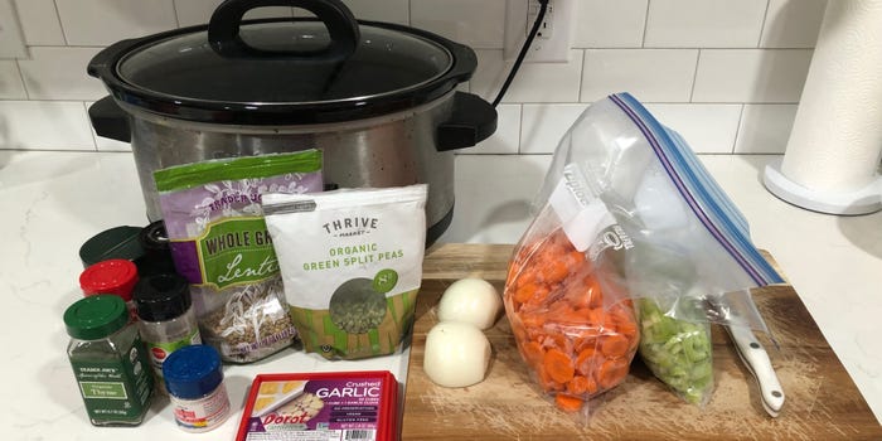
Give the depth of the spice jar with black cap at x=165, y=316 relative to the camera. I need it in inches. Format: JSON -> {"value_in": 30.5}
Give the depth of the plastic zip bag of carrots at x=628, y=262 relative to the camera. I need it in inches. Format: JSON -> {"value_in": 31.1}
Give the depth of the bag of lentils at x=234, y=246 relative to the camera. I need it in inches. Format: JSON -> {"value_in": 32.0}
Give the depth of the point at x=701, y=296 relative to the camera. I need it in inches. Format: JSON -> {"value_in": 31.0}
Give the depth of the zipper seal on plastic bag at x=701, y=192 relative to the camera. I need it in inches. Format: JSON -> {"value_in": 30.4}
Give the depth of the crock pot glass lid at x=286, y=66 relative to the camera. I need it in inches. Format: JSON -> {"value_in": 34.7}
